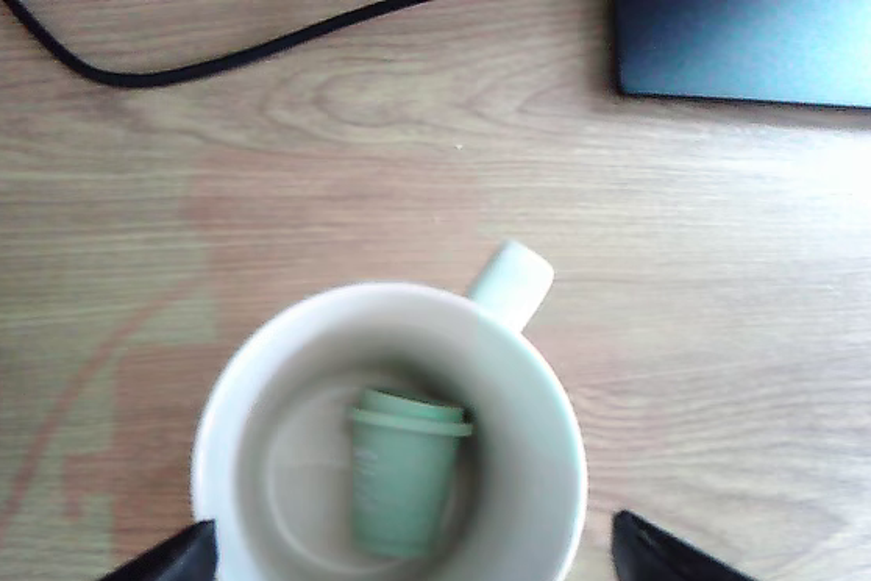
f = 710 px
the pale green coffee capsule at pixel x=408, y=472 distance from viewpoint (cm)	20
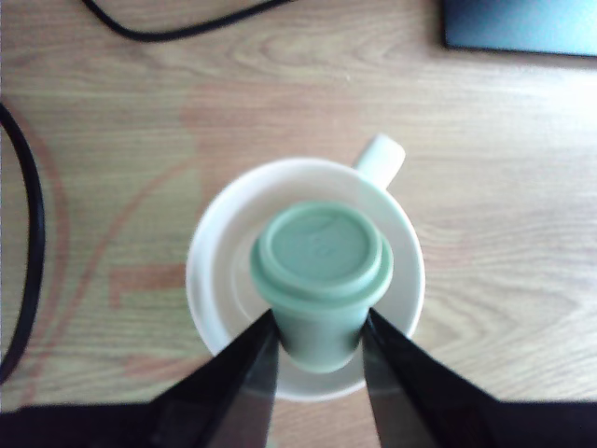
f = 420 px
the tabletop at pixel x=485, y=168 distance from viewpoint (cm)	24
